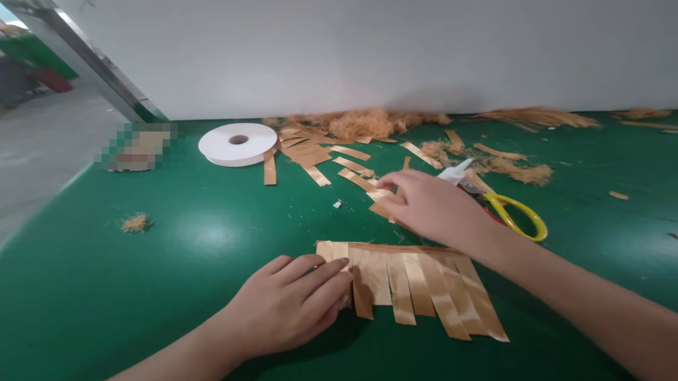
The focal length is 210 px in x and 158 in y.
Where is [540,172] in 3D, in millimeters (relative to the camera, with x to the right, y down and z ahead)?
(326, -42, 382)

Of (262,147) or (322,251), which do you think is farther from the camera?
(262,147)

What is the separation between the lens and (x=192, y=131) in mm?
375

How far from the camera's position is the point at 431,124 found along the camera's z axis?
0.49 m

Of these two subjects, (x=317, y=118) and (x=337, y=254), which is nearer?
(x=337, y=254)

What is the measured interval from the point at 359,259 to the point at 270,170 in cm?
23.6

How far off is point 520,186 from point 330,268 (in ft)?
1.19

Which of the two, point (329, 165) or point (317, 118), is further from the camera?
point (317, 118)

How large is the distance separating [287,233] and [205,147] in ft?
0.89

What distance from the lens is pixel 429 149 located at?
405 mm

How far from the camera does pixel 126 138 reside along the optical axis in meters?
0.36

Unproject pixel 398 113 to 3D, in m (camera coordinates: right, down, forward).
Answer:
(0.129, -0.227, 0.468)

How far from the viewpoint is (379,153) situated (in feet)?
1.32

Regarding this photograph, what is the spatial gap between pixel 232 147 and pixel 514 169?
50.0cm

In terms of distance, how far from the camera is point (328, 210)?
309 mm

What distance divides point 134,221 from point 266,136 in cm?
27.9

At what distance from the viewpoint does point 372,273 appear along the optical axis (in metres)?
0.25

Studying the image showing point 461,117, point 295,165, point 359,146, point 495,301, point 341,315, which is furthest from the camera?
point 461,117

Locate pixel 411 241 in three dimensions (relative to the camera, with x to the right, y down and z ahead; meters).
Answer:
(0.092, 0.087, 0.287)

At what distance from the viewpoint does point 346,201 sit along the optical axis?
0.32 meters

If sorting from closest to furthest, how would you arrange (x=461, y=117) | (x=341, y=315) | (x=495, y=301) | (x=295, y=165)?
(x=341, y=315), (x=495, y=301), (x=295, y=165), (x=461, y=117)

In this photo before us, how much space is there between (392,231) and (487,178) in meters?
0.22

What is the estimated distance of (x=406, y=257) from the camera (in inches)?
10.74
